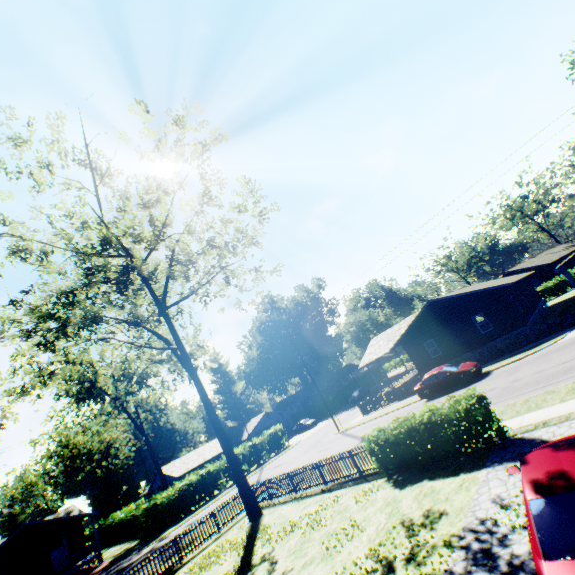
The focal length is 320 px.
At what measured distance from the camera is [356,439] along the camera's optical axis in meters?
23.7

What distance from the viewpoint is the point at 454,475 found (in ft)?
33.5

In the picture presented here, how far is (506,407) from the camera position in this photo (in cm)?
1322

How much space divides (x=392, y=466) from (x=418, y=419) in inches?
94.7

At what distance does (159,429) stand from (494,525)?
7905 centimetres

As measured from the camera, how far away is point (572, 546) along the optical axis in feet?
12.7

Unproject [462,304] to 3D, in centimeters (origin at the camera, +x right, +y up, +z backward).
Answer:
(1559, -154, -2805)

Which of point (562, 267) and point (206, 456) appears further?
point (206, 456)

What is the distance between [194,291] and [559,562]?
1760cm

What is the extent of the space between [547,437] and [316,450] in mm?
22108

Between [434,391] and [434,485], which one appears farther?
[434,391]

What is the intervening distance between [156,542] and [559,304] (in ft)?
153

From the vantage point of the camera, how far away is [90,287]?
19693mm

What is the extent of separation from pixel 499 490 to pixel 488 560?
253 centimetres

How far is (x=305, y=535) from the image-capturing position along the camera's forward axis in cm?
1194

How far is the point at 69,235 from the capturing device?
1625cm

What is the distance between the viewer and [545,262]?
157 feet

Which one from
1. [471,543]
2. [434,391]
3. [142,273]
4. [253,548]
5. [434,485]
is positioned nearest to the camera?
[471,543]

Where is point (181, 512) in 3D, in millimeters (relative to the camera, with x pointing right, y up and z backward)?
(-10719, -22839, -32473)

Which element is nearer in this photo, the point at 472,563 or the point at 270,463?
the point at 472,563

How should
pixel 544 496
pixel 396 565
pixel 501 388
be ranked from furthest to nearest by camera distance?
pixel 501 388 → pixel 396 565 → pixel 544 496

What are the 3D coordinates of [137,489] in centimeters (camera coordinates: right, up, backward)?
(-3328, -4497, -7153)

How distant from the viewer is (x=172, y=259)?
18440 mm
